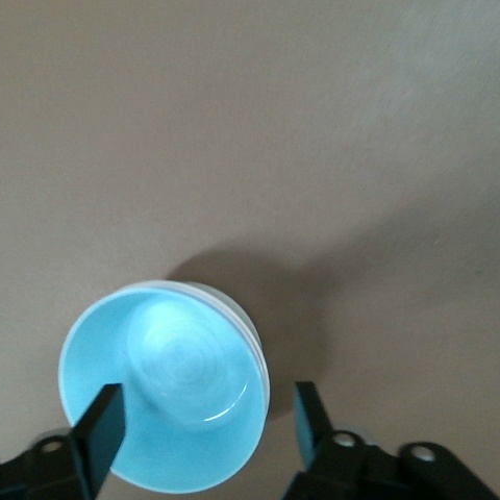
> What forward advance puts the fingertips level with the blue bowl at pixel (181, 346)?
approximately 8 cm
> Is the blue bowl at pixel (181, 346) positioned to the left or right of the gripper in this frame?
left
